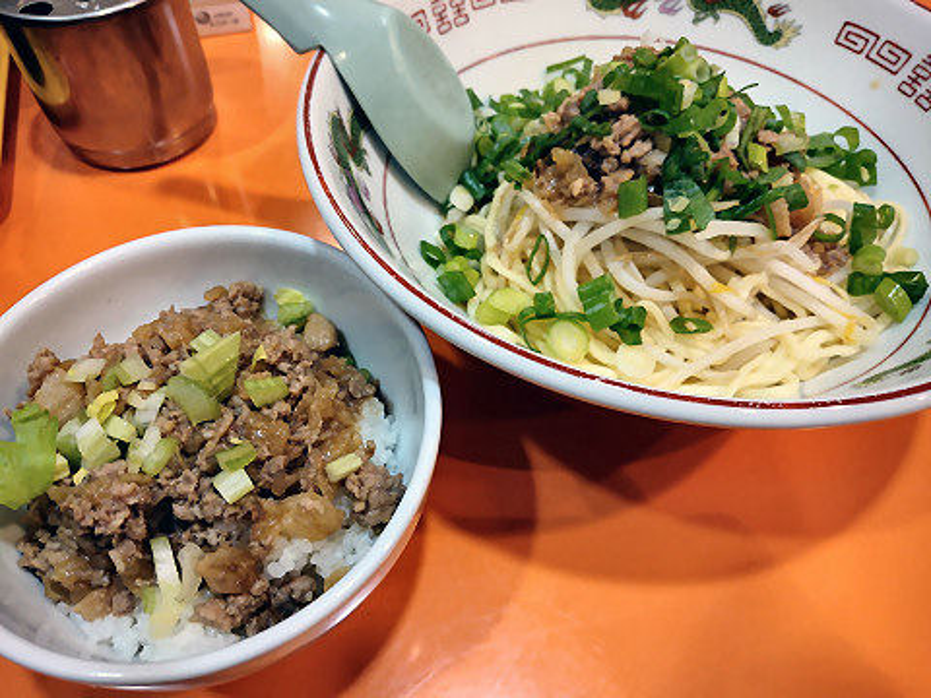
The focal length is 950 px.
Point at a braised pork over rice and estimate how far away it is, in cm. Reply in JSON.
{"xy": [202, 464], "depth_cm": 23.8}
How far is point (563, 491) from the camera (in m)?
0.28
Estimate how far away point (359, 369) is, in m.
0.28
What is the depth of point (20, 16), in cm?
32.0
